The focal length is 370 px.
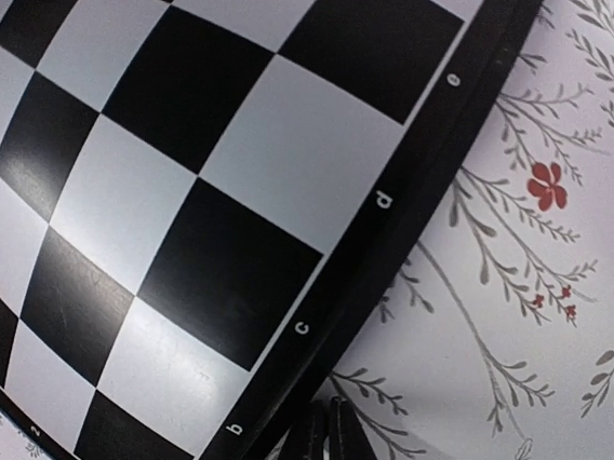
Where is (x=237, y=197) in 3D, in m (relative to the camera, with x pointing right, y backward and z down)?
(-0.017, -0.090, -0.008)

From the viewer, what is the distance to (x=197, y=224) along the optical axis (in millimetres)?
91

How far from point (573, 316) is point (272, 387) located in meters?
0.091

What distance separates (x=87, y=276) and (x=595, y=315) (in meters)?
0.154

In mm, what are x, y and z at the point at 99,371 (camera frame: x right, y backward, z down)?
(-63, -95, 43)

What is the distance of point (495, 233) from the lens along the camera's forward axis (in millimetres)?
90

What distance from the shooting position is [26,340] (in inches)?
3.82

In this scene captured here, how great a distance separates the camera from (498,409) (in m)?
0.092

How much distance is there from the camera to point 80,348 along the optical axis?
95mm

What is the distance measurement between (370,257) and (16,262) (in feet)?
0.365

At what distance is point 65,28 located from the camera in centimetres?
9.1

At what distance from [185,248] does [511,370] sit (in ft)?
0.323

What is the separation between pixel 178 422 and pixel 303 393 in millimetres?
39

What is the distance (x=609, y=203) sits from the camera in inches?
3.41

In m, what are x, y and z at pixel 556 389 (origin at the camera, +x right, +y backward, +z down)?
(0.079, -0.091, 0.051)

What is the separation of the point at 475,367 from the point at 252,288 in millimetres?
66

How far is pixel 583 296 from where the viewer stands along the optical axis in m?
0.089

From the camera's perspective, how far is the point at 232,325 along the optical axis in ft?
0.298
